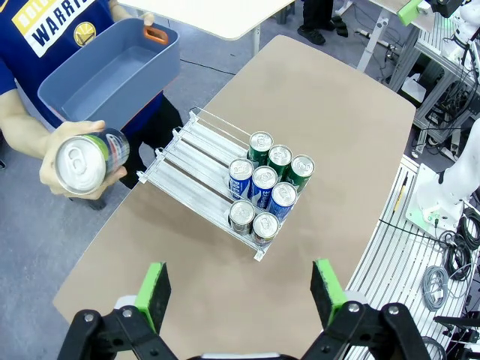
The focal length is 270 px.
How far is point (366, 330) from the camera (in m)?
0.090
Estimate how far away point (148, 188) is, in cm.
68.6
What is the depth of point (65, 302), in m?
0.557
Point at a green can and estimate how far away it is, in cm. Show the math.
Pixel: (302, 168)
Endpoints: (290, 168), (309, 177)
Span in pixels = sqrt((309 - 290)^2 + (177 - 168)^2) = 21 px
True span ≈ 4.4 cm
Depth = focal length * true span / span in pixels = 270 * 4.4 / 21 = 56.6 cm
